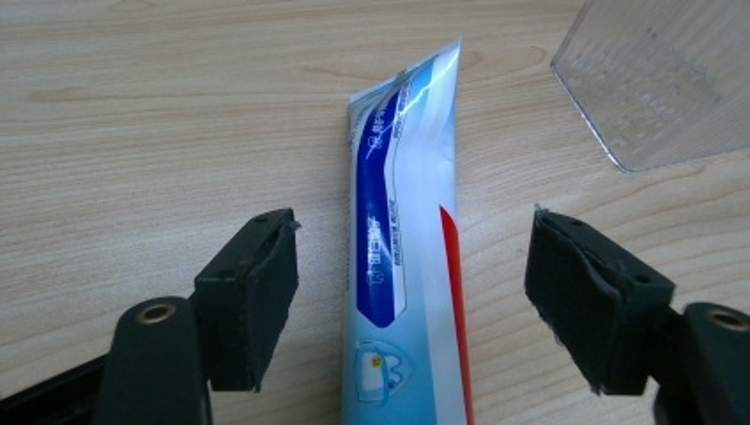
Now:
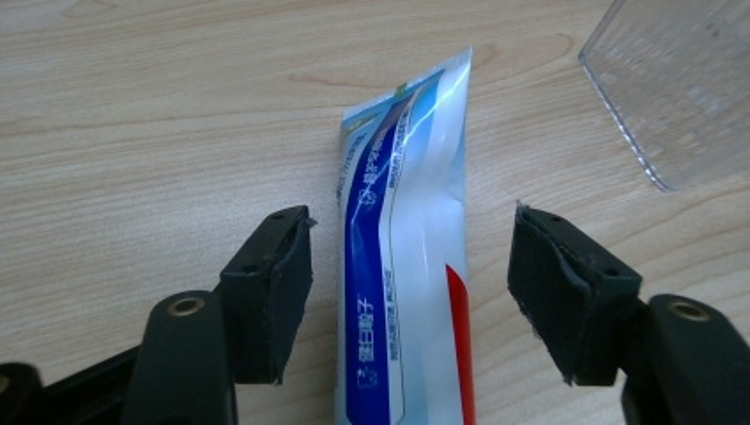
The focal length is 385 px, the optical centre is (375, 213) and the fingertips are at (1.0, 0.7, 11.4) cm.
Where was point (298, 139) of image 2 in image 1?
[310, 116]
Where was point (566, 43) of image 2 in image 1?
[540, 54]
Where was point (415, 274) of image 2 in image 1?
[415, 208]
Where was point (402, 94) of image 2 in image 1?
[402, 77]
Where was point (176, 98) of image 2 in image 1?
[204, 79]
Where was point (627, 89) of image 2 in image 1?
[590, 92]
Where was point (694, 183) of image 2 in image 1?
[649, 166]
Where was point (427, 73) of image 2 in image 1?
[423, 59]
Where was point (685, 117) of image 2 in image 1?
[640, 116]
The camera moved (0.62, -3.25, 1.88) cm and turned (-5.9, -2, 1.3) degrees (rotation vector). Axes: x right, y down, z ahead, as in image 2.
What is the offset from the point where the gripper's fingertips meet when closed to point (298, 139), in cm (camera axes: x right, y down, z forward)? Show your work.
Same point in image 1: (310, 116)
Lens distortion: small
Corrected for the turn = (310, 116) rotated by (5.9, 2, -1.3) degrees = (319, 75)
Shift in y = 75 - 139 = -64 px
Pixels from centre = 75 - 213 = -138 px
Depth = (focal length · move down - pixels from centre · move ahead) / shift = (385 · (-3.25) - (-138) · 1.88) / (-64) = (-1251.25 - (-259.44)) / (-64) = -991.81 / (-64) = 15.5 cm
Right of the camera = (x - centre x) · depth / focal length = (298 - 375) · 15.5 / 385 = -3.1 cm
Down from the camera = (y - centre y) · depth / focal length = (139 - 213) · 15.5 / 385 = -3.0 cm
From the fingertips = (right, down, depth) - fingertips = (-3.1, -3.0, 15.5) - (1.0, 0.7, 11.4) = (-4.1, -3.7, 4.1) cm
If I closed now, would that point be between the fingertips? no
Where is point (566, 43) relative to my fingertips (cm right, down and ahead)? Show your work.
Same point in image 1: (540, 54)
Lens distortion: small
Corrected for the turn = (540, 54) rotated by (5.9, 2, -1.3) degrees = (561, -2)
Shift in y = -2 - 43 = -45 px
Pixels from centre = -2 - 213 = -215 px
Depth = (focal length · move down - pixels from centre · move ahead) / shift = (385 · (-3.25) - (-215) · 1.88) / (-45) = (-1251.25 - (-404.2)) / (-45) = -847.05 / (-45) = 18.8 cm
Right of the camera = (x - centre x) · depth / focal length = (566 - 375) · 18.8 / 385 = 9.3 cm
Down from the camera = (y - centre y) · depth / focal length = (43 - 213) · 18.8 / 385 = -8.3 cm
From the fingertips = (right, down, depth) - fingertips = (9.3, -8.3, 18.8) - (1.0, 0.7, 11.4) = (8.3, -9.0, 7.4) cm
If I closed now, would that point be between the fingertips? no
